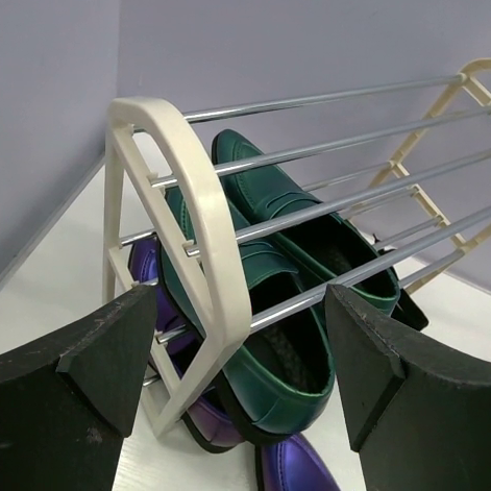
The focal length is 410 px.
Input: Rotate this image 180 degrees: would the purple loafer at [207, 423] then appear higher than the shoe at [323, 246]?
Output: yes
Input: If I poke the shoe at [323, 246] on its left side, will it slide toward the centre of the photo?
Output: no
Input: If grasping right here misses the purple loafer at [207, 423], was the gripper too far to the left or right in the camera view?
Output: right
